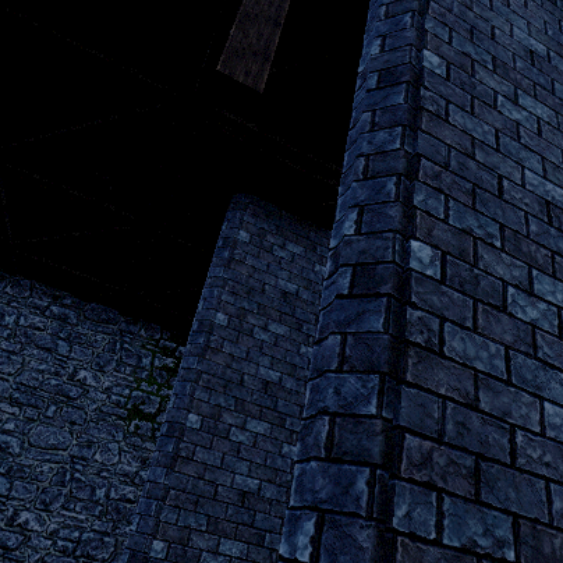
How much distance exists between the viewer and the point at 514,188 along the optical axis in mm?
2799

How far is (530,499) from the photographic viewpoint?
5.90 feet

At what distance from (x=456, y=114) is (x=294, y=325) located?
167 inches

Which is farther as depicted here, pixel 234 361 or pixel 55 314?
pixel 55 314

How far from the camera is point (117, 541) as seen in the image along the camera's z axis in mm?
9305

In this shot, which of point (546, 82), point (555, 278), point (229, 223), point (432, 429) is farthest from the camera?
point (229, 223)

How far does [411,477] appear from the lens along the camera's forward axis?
5.25 ft

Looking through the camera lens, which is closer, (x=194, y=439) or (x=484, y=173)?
(x=484, y=173)

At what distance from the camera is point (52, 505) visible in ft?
29.8

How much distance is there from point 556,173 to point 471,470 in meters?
2.18

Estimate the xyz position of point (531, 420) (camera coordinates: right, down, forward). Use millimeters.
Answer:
(1099, 629, 2008)

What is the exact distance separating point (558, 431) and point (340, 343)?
107 cm

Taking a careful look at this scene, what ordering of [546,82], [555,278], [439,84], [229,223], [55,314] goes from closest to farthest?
[555,278]
[439,84]
[546,82]
[229,223]
[55,314]

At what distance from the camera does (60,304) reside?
11.3 m

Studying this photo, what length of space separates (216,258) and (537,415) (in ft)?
17.6

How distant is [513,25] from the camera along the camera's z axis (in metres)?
3.81

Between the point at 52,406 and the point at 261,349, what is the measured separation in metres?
6.81

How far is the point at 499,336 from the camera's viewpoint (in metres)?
2.16

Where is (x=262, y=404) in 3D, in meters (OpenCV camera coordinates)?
(-0.27, 1.70, 5.87)

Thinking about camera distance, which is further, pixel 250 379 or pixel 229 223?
pixel 229 223

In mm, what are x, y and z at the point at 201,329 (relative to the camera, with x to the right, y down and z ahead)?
(-1133, 704, 6106)

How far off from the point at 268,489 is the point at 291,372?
1655 mm

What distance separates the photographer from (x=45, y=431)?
9.74 metres
